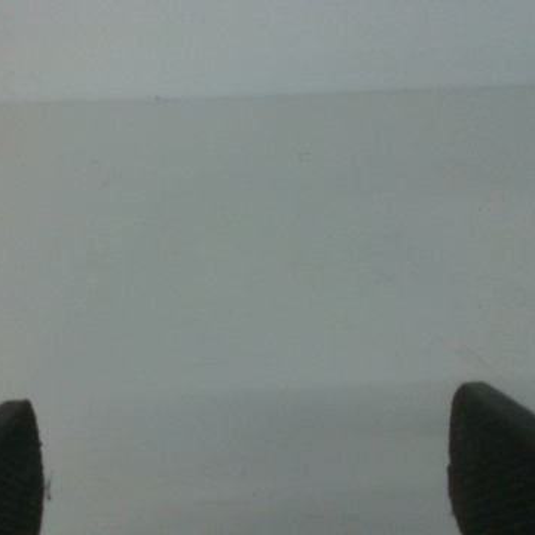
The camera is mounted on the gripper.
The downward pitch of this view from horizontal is 34°.
